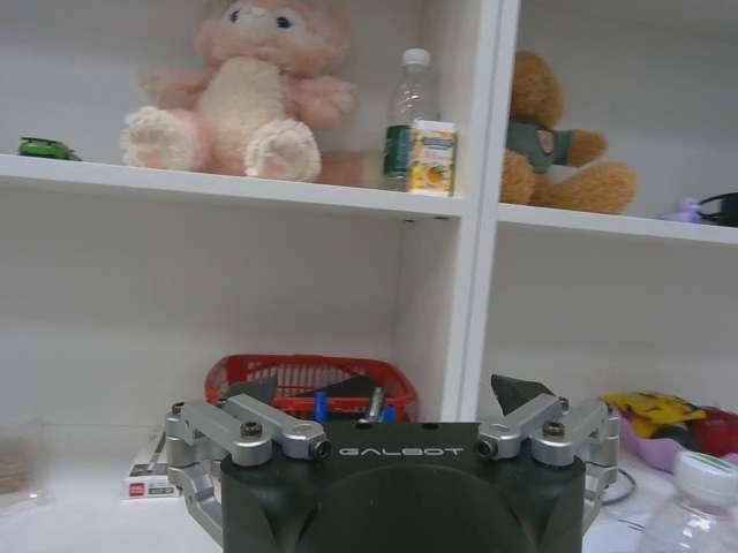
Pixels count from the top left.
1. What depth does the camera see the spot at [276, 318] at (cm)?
Roughly 67.0 centimetres from the viewpoint.
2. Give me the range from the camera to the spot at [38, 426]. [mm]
Around 617 millimetres.
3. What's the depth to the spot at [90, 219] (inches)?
Looks like 24.2 inches.
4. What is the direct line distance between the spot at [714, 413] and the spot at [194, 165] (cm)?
Roughly 80.2 centimetres in a straight line.
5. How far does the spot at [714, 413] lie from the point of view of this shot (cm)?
The spot at [714, 413] sits about 67.8 centimetres away.
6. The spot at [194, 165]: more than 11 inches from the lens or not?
Yes.
